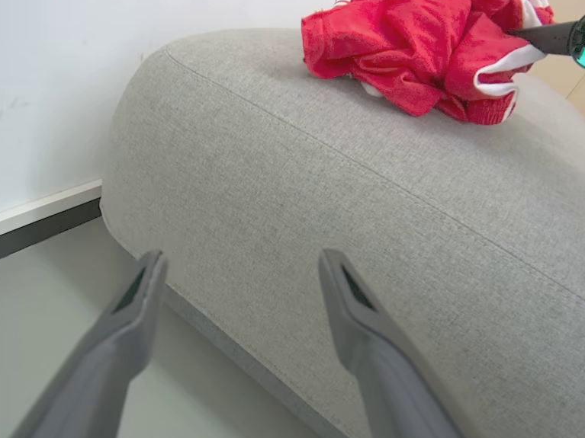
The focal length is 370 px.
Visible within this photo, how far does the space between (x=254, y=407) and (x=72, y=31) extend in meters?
0.49

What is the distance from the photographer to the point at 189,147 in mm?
326

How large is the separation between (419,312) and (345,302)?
210 millimetres

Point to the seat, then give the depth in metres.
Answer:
(393, 231), 0.282 metres

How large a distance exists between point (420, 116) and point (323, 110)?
0.09 m

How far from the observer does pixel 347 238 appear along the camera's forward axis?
0.950 feet

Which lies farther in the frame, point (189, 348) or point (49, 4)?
point (189, 348)

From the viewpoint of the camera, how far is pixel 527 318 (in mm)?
264

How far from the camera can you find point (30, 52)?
35.9 cm

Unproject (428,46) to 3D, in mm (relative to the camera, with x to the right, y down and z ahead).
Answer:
(106, -137, 315)

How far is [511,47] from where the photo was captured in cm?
31.6

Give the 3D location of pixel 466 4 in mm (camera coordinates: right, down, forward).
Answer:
(138, -172, 321)

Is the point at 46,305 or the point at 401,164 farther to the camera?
the point at 46,305

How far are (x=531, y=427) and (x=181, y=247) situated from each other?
1.026 ft

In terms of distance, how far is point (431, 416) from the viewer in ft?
0.21

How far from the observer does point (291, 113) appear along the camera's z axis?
0.32 m

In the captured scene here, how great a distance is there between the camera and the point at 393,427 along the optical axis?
6.8cm

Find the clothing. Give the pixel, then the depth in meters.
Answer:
(416, 26), 0.316 meters

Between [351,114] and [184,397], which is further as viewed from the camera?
[184,397]
